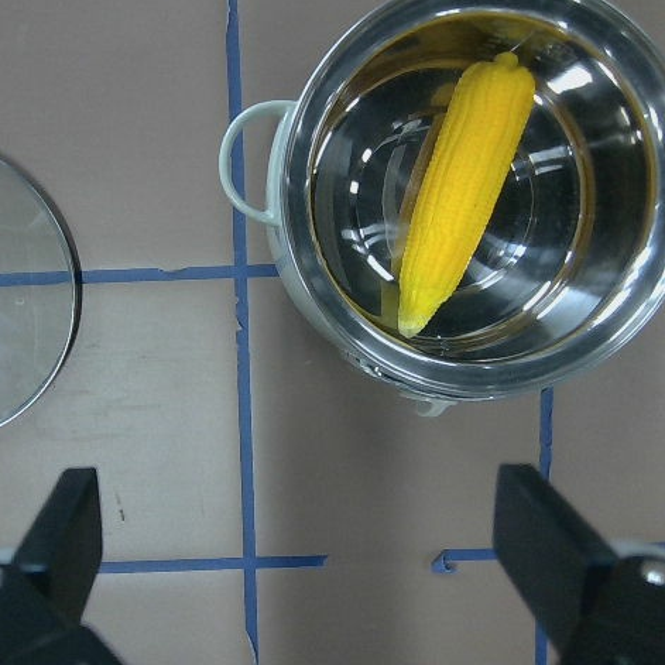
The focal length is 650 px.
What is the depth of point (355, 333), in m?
0.37
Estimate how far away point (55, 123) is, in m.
0.50
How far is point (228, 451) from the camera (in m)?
0.51
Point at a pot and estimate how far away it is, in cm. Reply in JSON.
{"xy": [580, 254], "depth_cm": 42.4}
